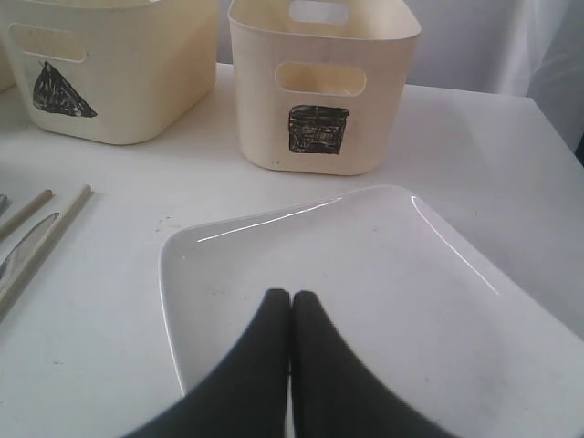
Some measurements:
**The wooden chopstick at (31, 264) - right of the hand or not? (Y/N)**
N

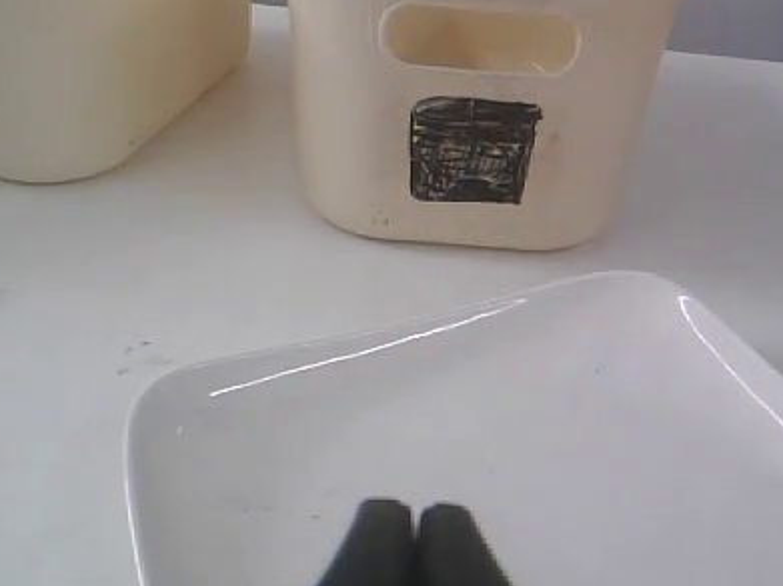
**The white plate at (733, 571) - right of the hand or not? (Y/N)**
Y

